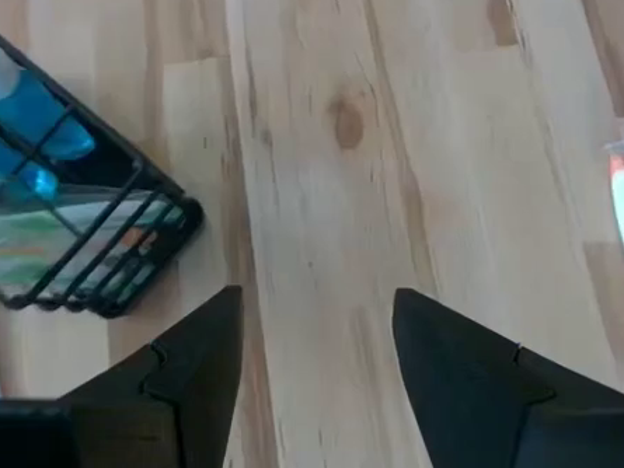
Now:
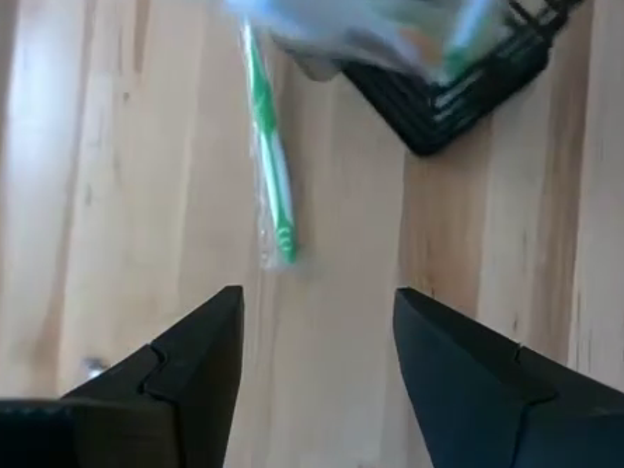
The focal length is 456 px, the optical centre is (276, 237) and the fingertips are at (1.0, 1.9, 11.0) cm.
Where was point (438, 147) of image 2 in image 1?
[126, 305]
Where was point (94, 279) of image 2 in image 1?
out of view
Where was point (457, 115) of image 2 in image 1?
[134, 275]
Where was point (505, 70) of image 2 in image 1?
[170, 226]
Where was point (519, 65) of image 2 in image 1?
[181, 220]
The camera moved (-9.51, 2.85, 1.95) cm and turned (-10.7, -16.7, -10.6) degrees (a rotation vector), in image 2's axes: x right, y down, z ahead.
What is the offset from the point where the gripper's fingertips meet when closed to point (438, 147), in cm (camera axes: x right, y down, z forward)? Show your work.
Same point in image 1: (126, 305)
Lens distortion: small
Without the rotation = (126, 305) rotated by (10.7, 16.7, 10.6) degrees = (262, 203)
Shift in x = 262 - 438 = -176 px
Pixels from centre = 262 - 276 = -14 px
Depth = (focal length × move right - pixels from centre × move ahead) / shift = (456 × (-9.51) - (-14) × 1.95) / (-176) = (-4336.56 - (-27.3)) / (-176) = -4309.26 / (-176) = 24.5 cm
Right of the camera = (x - centre x) × depth / focal length = (438 - 276) × 24.5 / 456 = 8.7 cm
Down from the camera = (y - centre y) × depth / focal length = (147 - 237) × 24.5 / 456 = -4.8 cm
Offset = (right, down, depth) - fingertips = (8.7, -4.8, 24.5) - (1.0, 1.9, 11.0) = (7.7, -6.7, 13.5) cm
Between the fingers? no
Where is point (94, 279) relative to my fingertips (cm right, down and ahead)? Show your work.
Same point in image 1: out of view, so can't triangulate
Estimated depth ≈ 31.0 cm
Right of the camera = (x - centre x) × depth / focal length = (94 - 276) × 31.0 / 456 = -12.4 cm
Down from the camera = (y - centre y) × depth / focal length = (279 - 237) × 31.0 / 456 = 2.9 cm
Offset = (right, down, depth) - fingertips = (-12.4, 2.9, 31.0) - (1.0, 1.9, 11.0) = (-13.4, 1.0, 20.0) cm
Between the fingers? no
